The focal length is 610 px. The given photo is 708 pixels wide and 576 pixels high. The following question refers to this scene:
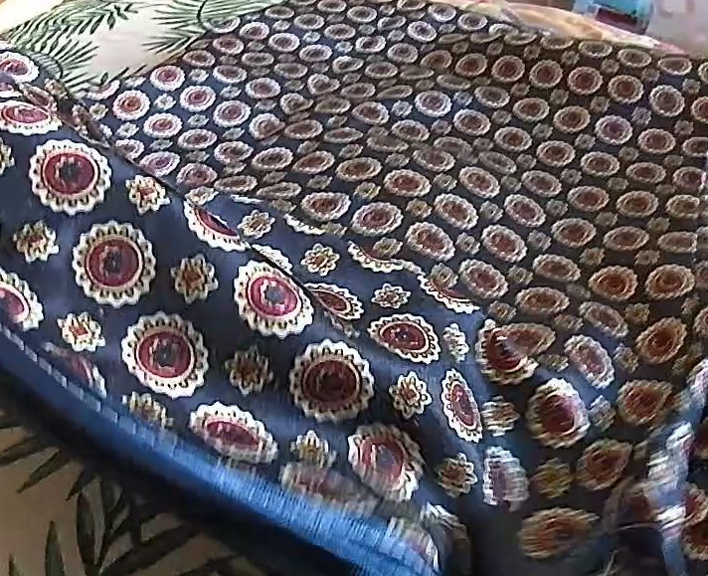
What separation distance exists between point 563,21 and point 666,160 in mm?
1146

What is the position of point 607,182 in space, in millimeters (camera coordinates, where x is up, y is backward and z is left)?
(43, -228, -98)

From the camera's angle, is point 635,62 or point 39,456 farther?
point 635,62

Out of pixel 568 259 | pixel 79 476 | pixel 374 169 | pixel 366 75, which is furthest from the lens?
pixel 366 75

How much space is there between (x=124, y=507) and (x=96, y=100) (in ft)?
0.729

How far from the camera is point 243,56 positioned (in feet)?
1.045

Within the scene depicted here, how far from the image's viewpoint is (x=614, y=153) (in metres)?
0.239

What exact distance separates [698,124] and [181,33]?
0.976 ft

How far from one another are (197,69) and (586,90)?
194 mm

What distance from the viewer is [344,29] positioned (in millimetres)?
339

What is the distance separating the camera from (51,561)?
12.5cm

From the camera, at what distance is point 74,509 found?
136mm

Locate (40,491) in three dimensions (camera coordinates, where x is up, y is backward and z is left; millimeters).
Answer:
(-49, -139, 82)

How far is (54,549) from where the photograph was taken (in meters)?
0.127

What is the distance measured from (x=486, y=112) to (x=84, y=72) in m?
0.226

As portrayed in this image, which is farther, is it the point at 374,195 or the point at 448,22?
the point at 448,22

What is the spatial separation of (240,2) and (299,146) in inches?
8.64

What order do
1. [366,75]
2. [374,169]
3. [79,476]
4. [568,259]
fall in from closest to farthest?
[79,476], [568,259], [374,169], [366,75]

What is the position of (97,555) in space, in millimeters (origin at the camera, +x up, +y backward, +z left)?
(-60, -127, 62)

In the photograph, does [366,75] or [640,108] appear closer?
[640,108]

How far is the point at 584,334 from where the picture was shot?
167 mm

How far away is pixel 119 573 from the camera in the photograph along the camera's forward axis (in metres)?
0.124

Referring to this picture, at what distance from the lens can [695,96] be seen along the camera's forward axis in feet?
0.826
